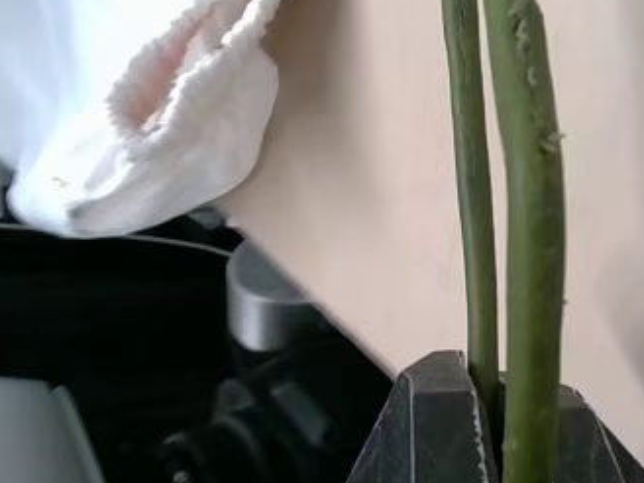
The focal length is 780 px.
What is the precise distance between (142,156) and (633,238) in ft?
0.383

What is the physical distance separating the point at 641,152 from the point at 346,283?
0.278 feet

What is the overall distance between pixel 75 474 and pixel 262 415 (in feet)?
0.301

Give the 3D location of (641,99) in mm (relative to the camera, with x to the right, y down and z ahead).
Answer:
(52, -24, 125)

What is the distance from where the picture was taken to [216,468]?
0.341m

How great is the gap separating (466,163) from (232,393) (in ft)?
1.033

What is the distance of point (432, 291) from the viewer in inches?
6.43

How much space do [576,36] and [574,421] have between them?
8.6 centimetres

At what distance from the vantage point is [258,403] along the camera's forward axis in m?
0.375

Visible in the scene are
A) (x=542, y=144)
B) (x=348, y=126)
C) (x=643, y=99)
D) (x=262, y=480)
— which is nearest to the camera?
(x=542, y=144)

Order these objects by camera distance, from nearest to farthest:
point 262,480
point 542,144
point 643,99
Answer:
1. point 542,144
2. point 643,99
3. point 262,480

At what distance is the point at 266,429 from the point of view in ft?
1.181

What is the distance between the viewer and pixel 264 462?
346 mm

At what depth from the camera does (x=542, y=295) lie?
0.196ft

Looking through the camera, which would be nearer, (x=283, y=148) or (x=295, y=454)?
(x=283, y=148)

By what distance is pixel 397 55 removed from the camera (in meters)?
0.170

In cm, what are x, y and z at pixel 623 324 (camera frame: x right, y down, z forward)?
(5.1, 1.4, 12.6)

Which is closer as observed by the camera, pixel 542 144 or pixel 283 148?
pixel 542 144

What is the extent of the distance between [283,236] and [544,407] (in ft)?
0.511

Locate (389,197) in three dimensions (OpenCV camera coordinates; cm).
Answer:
(1.5, -1.0, 17.6)

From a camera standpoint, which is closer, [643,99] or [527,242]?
[527,242]

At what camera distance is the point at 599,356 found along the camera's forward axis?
0.130 metres

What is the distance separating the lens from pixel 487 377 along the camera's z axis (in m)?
0.081
